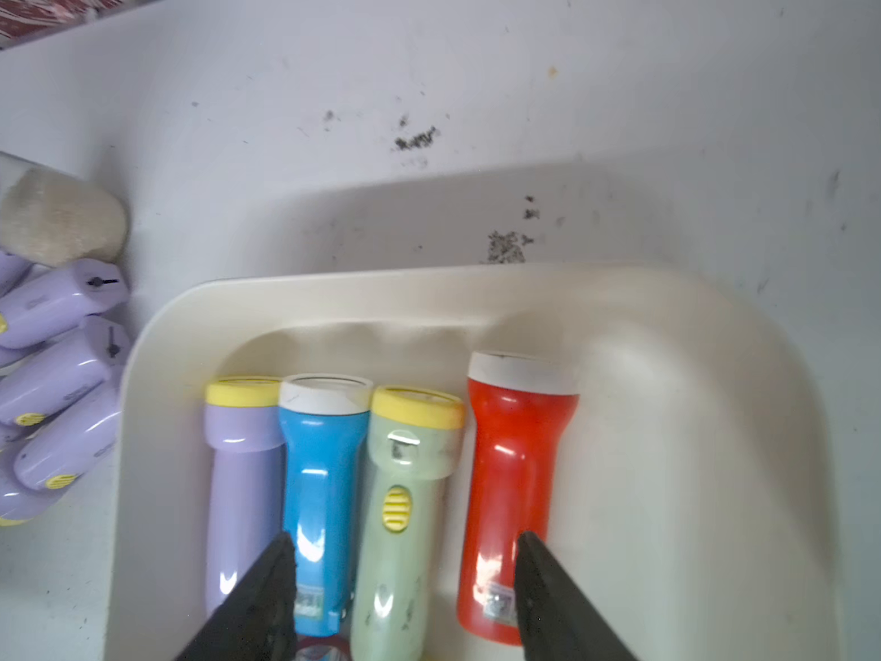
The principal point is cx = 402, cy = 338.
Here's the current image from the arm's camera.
From the gripper's fingertips, what is the position of the pale green torch, in centimeters? Axes: x right, y down, z forward. -> (0.5, -1.8, 6.9)
